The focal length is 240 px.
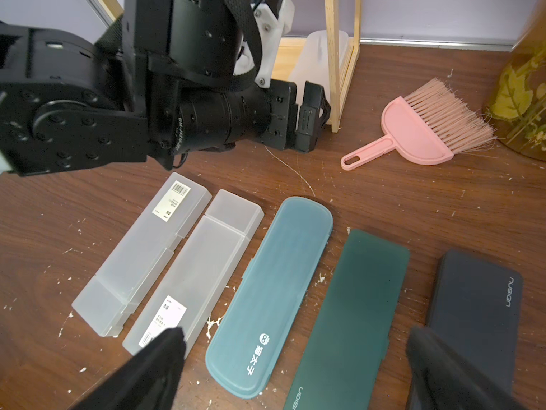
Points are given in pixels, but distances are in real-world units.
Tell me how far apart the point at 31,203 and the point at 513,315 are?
755mm

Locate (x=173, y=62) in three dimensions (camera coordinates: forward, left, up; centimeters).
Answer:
(17.2, 6.8, 9.2)

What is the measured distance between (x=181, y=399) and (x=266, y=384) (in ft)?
0.34

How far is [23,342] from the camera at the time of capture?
1.197 feet

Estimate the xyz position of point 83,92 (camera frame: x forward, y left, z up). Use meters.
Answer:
(0.151, 0.113, 0.063)

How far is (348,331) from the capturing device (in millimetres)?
245

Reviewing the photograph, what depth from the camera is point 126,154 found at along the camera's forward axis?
18.5 cm

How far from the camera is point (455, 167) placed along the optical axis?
0.31 meters

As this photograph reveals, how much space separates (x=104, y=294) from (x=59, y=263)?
144 mm

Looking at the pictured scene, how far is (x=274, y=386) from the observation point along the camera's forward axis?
260mm

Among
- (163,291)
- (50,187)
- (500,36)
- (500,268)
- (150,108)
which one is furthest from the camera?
(50,187)

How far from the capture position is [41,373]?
33.7cm

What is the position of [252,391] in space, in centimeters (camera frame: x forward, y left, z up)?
(24.8, 2.0, -17.8)

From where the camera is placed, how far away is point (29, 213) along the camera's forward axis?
0.48 m

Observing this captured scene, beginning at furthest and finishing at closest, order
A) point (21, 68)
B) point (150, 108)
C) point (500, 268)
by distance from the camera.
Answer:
point (500, 268), point (150, 108), point (21, 68)

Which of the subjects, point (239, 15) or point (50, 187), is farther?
point (50, 187)

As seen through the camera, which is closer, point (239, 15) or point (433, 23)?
point (239, 15)

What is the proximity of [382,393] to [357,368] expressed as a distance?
0.04 m

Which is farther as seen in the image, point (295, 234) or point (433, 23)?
point (433, 23)

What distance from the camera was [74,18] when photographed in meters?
0.64

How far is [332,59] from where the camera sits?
0.28 m

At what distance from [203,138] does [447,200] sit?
30.0cm

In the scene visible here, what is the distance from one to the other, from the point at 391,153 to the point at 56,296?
0.55 m
